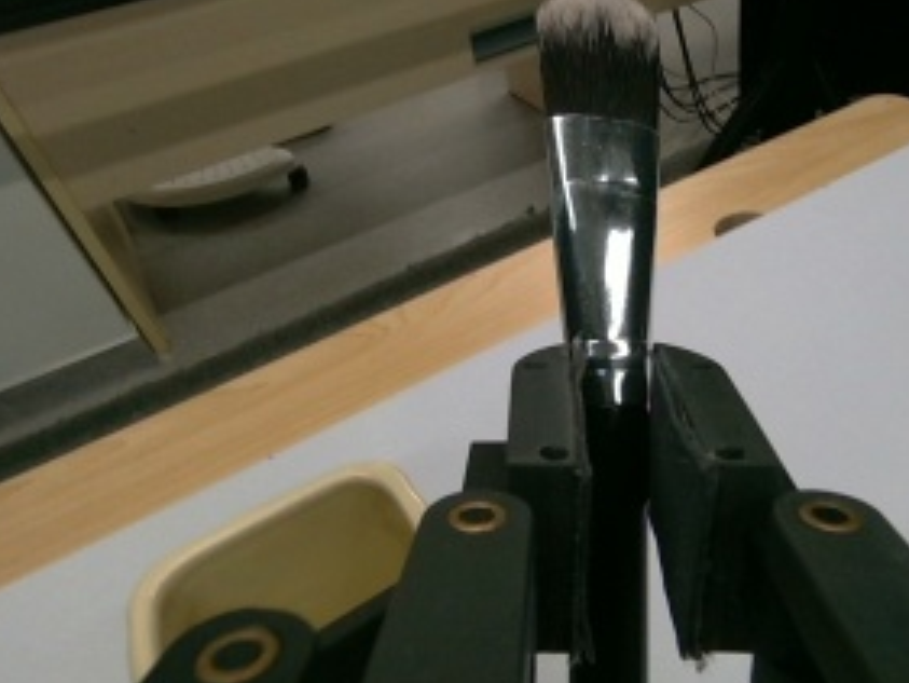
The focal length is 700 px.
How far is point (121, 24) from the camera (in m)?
1.05
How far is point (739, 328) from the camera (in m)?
0.39
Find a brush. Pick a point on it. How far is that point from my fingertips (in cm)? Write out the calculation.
Where the fingertips would meet: at (600, 412), depth ≈ 11.4 cm
Brush: at (593, 27), depth ≈ 9.4 cm
Ahead = object depth - fingertip depth = 9.4 - 11.4 = -2.0 cm
Right of the fingertips ≈ -0.2 cm
Down from the fingertips ≈ -5.3 cm
Distance = √(ahead² + right² + down²) = √((-2.0)² + (-0.2)² + (-5.3)²) = 5.7 cm
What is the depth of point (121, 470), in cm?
38.8
